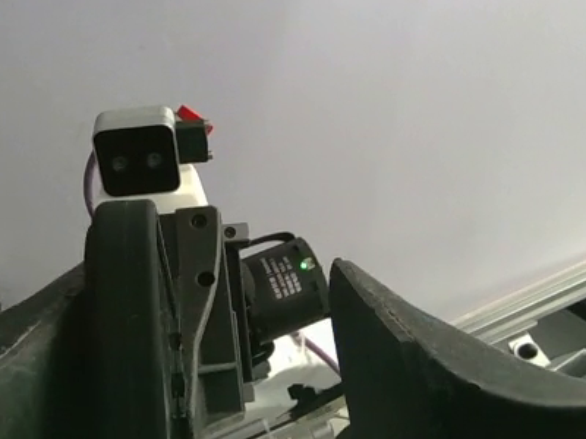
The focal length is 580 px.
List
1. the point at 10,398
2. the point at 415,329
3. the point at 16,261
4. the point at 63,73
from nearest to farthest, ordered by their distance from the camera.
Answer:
the point at 10,398 → the point at 415,329 → the point at 63,73 → the point at 16,261

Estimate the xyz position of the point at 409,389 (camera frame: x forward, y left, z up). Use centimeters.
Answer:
(8.4, -1.6, -2.4)

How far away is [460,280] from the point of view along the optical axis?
0.887 m

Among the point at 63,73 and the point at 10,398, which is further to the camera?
the point at 63,73

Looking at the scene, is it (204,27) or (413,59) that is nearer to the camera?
(204,27)

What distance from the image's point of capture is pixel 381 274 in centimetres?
85.2

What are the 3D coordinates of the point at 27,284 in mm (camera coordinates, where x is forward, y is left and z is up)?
(737, 356, -88)

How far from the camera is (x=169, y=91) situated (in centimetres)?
69.7

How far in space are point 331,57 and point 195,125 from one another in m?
0.468

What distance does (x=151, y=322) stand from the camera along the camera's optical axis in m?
0.093

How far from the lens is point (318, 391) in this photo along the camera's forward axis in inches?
24.40

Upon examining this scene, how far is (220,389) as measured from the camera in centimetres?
25.5

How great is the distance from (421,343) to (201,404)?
160 millimetres

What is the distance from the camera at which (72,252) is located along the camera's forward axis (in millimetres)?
737

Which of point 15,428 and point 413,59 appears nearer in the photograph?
point 15,428

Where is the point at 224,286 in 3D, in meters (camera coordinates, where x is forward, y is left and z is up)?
(0.270, 0.033, -0.031)

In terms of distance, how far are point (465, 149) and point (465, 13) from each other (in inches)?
7.06

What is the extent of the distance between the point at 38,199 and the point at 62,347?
675 mm

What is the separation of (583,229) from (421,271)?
0.845 feet

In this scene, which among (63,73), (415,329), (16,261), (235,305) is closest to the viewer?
(415,329)

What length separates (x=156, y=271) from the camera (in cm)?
9.9

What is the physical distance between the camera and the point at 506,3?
2.455ft

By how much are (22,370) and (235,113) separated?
66.6 centimetres
